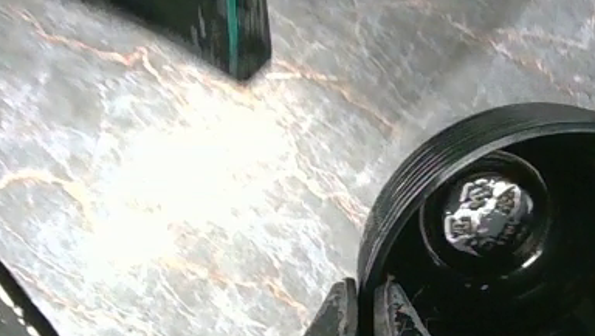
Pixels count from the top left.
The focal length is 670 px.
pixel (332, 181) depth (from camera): 27.9 centimeters
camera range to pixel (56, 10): 31.1 centimeters
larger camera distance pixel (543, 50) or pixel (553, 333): Pixel (543, 50)
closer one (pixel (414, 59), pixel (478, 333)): Pixel (478, 333)
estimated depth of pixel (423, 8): 27.2 centimeters
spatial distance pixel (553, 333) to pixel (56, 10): 24.8 centimeters
